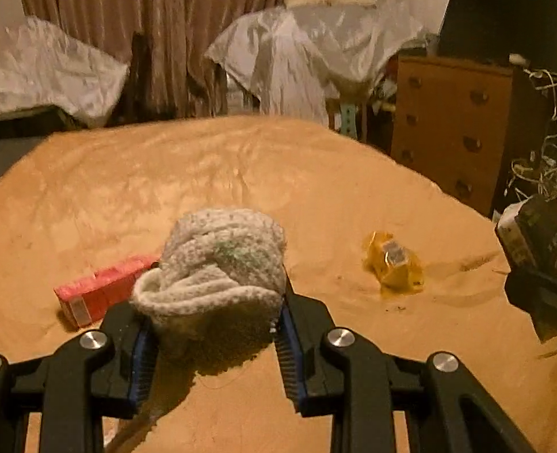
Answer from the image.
How far away does the spot at 256,249 sit from the point where this was shot in cm? Use a full sentence. The camera sees the spot at 256,249 at a depth of 9.6 centimetres.
The spot at 406,56 — depth in cm? Use a full sentence. In this image, the depth of the spot at 406,56 is roughly 156.4 centimetres.
Which is farther out, the spot at 176,323 or the spot at 338,121? Use a full sentence. Of the two, the spot at 176,323 and the spot at 338,121, the farther is the spot at 338,121.
Distance of the spot at 338,121 relative to the spot at 281,61 in cm? Use a full sentence. distance from the spot at 281,61 to the spot at 338,121 is roughly 48.4 centimetres
The spot at 81,376 and the spot at 281,61: which of them is farther from the lens? Use a full sentence. Seen from the camera, of the spot at 81,376 and the spot at 281,61 the further one is the spot at 281,61.
Looking at this photo, what's the depth of the spot at 103,395 in cm? Use a full sentence. The spot at 103,395 is at a depth of 6.2 centimetres.
Give an estimate of the distance between the spot at 406,56 and the spot at 256,249. [cm] Reply in plain English. Straight-line distance, the spot at 406,56 to the spot at 256,249: 182.4 centimetres.
